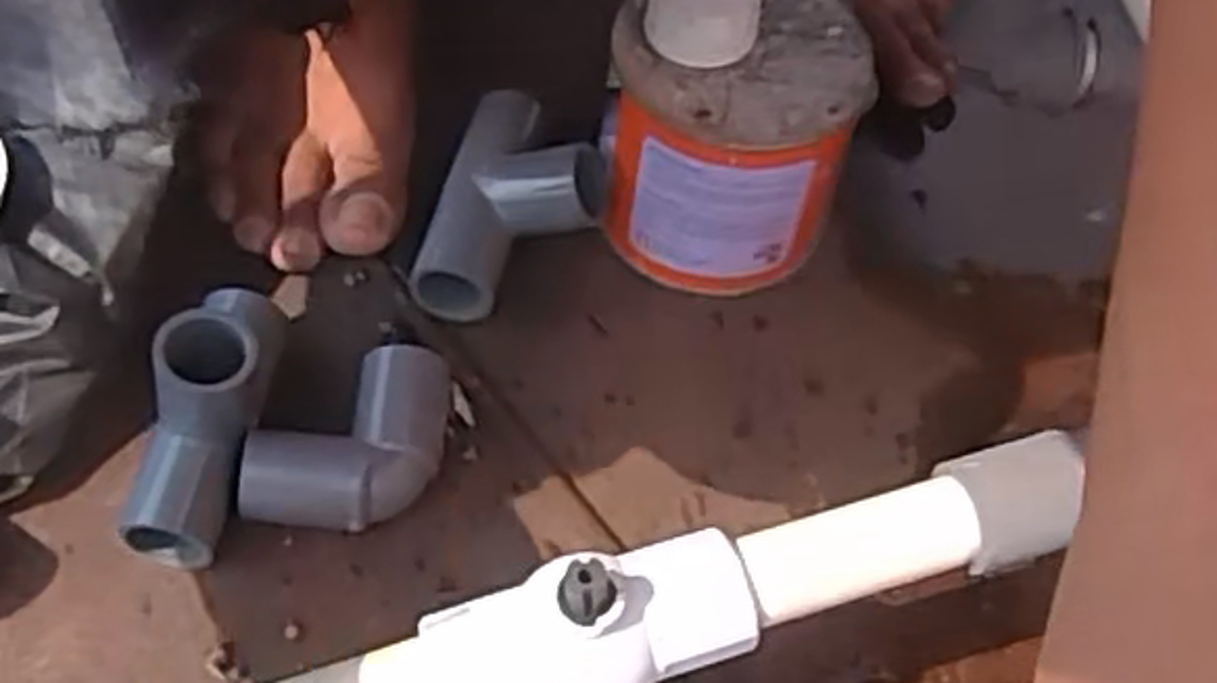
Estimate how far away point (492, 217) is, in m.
0.511
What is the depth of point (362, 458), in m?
0.466
